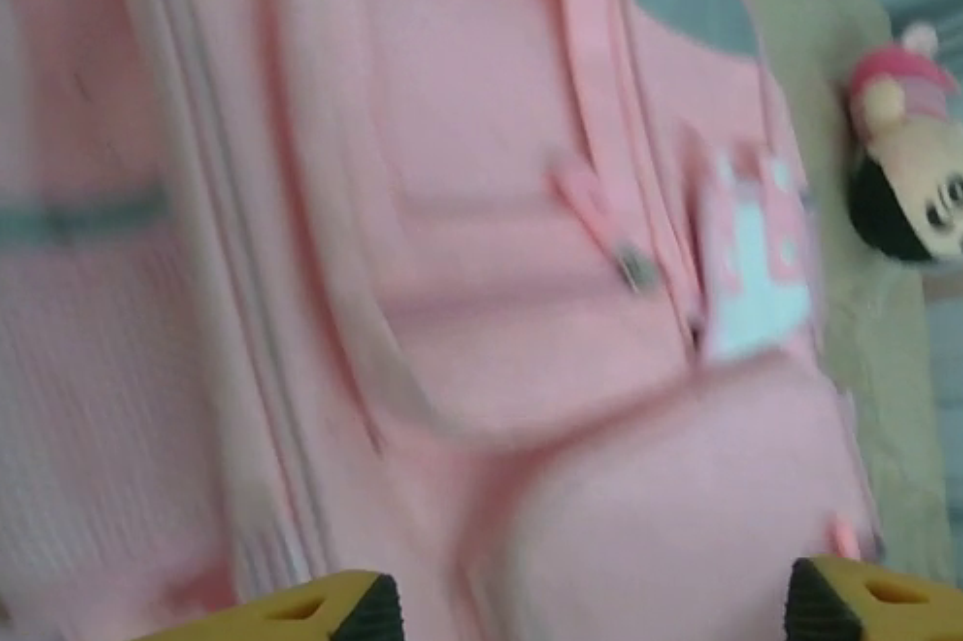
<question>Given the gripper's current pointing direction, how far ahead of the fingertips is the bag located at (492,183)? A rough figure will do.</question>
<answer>119 millimetres forward.</answer>
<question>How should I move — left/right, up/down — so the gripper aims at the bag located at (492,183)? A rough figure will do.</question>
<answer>It needs 26 millimetres left and 19 millimetres up.</answer>
